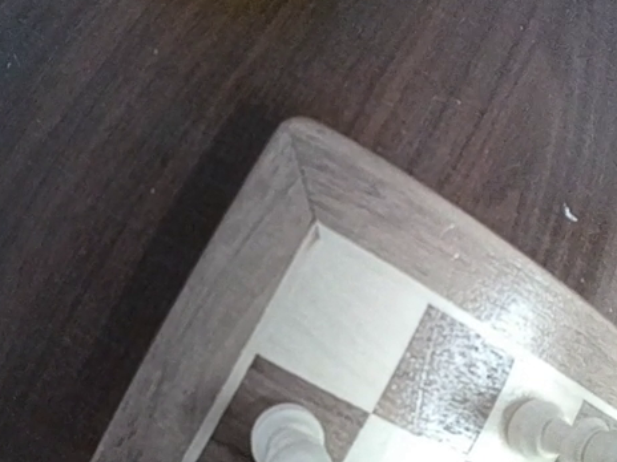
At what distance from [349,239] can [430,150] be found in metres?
0.054

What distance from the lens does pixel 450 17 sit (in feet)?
0.492

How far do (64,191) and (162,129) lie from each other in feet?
0.114

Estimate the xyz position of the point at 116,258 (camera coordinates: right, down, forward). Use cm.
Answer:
(-5.4, 0.7, 11.8)

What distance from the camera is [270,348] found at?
97 millimetres

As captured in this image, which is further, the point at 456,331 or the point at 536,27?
the point at 536,27

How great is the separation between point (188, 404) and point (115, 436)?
19 millimetres

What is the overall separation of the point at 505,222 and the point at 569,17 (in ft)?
0.357

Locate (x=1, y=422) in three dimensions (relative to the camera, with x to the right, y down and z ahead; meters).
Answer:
(-0.092, 0.057, 0.104)

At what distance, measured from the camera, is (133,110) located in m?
0.125

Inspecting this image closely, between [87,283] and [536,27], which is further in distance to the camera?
[536,27]

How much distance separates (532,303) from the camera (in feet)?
0.361

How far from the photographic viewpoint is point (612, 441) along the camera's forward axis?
7.2 centimetres

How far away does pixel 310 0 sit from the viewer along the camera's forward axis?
0.141m

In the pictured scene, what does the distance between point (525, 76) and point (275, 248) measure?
12.2cm

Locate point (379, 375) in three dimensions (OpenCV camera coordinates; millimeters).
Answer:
(17, 33, 100)

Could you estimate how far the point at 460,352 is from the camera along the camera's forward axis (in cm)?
10.4

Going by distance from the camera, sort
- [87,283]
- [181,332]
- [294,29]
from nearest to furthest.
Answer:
[181,332] < [87,283] < [294,29]

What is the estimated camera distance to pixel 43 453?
0.343 ft

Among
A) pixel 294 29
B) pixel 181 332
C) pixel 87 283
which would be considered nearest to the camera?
pixel 181 332

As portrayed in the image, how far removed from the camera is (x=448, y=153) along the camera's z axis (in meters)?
0.140
